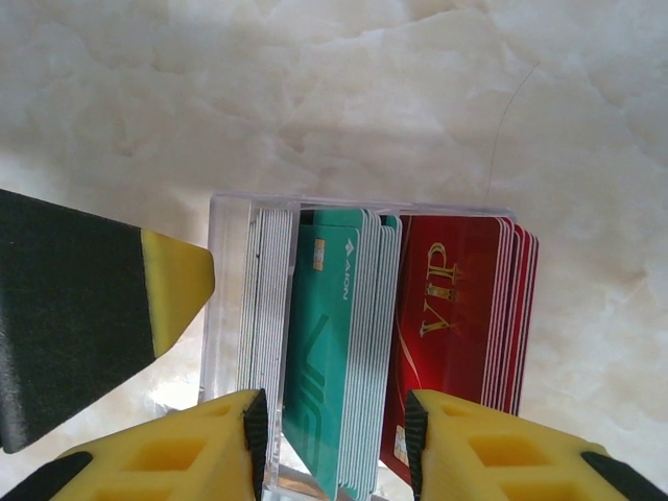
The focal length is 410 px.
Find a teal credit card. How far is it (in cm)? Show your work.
Position in the image: (326, 268)
Endpoints: (308, 468), (329, 226)
Size in pixels = √((329 - 308)² + (468 - 226)²) = 243 px
Real size ≈ 7.9 cm
Distance = focal length × real size / size in pixels = 410 × 7.9 / 243 = 13.3 cm
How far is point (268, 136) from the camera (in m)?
0.19
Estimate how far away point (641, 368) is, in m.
0.17
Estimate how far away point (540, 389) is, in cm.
17.5
